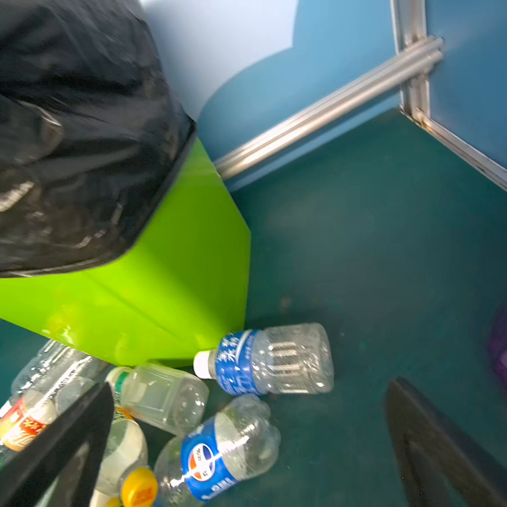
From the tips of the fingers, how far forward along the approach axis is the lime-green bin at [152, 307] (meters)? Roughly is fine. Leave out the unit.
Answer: 0.17
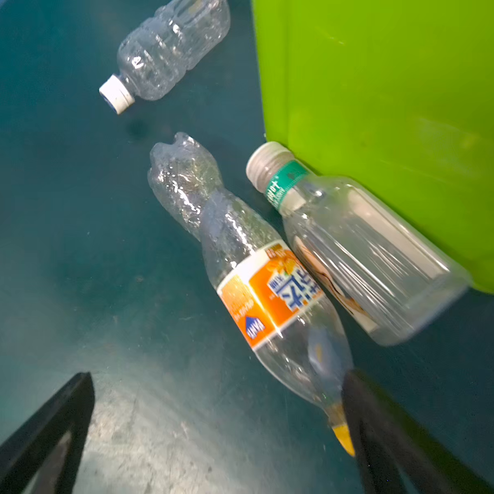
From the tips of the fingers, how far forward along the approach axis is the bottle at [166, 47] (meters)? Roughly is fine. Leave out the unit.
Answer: 0.26
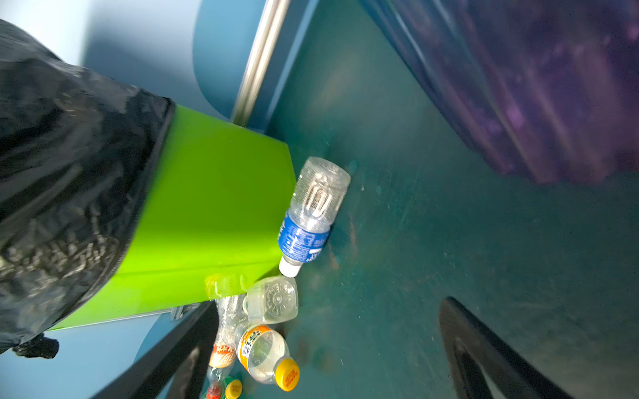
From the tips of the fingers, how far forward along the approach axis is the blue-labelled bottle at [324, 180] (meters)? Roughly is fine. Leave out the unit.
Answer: 0.18
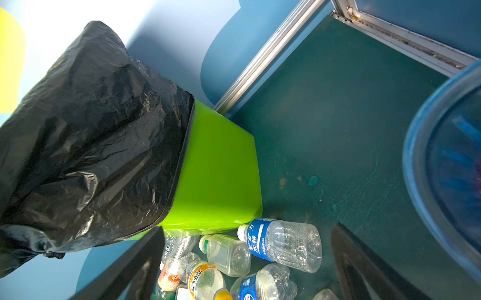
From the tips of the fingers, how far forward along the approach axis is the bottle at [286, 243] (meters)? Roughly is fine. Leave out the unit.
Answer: 0.10
